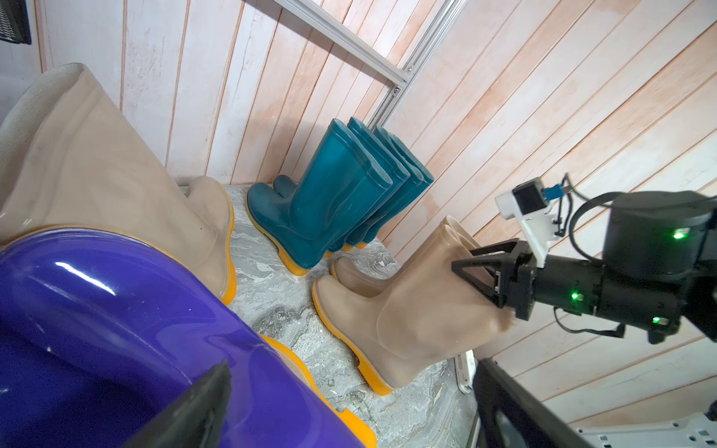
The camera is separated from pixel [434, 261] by 15.1 inches.
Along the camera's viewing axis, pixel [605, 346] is 23.4 inches out.
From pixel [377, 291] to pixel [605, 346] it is 22.8 inches.
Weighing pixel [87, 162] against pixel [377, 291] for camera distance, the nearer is pixel [87, 162].
